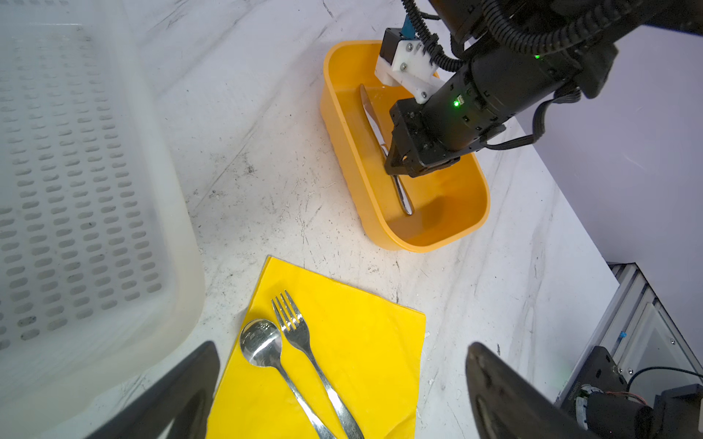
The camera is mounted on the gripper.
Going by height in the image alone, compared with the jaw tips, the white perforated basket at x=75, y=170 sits higher.
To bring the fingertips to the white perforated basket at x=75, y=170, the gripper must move 23.7cm to the left, 2.3cm up and 15.5cm forward.
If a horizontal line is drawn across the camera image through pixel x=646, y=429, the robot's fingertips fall above it.
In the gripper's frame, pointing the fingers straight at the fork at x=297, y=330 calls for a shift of 4.6cm to the left and 12.1cm down.
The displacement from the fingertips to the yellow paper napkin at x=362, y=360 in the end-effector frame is 2.0cm to the right, 15.9cm down and 10.9cm forward.
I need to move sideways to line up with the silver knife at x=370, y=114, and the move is 4.0cm to the right.
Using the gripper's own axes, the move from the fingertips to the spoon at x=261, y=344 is 7.1cm to the left, 10.4cm down and 8.7cm forward.
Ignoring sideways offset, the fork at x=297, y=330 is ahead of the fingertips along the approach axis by 11.4cm.
